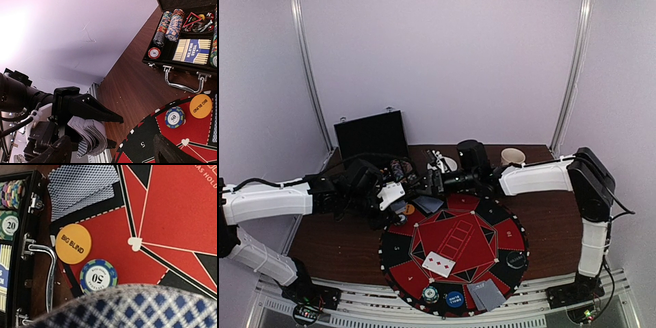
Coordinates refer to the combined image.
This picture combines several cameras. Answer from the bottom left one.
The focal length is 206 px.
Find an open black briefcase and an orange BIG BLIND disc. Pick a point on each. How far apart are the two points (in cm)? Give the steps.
Open black briefcase: pixel (36, 227), depth: about 25.5 cm
Orange BIG BLIND disc: pixel (73, 243), depth: about 23.8 cm
Difference across the image: about 5.9 cm
Depth difference = 25.5 - 23.8 = 1.7 cm
Distance = sqrt(difference across the image^2 + depth difference^2) = sqrt(5.9^2 + 1.7^2) = 6.1 cm
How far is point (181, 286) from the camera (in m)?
0.202
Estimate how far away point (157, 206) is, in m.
0.226
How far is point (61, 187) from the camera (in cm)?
25.9
